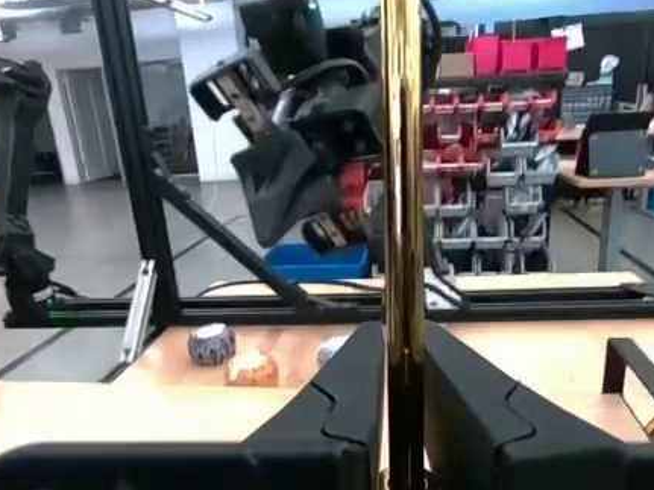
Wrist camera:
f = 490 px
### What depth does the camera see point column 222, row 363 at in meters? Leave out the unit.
0.6

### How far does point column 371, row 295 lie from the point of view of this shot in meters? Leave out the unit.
0.8

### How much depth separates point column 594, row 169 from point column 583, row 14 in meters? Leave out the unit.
2.3

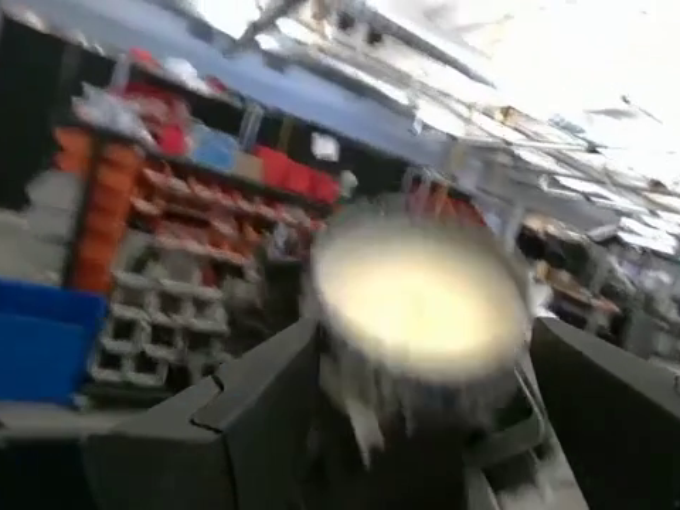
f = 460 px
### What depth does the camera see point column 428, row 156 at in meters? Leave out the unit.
5.4

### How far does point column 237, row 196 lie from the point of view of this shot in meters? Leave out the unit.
2.2

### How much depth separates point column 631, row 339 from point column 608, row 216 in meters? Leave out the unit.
2.4

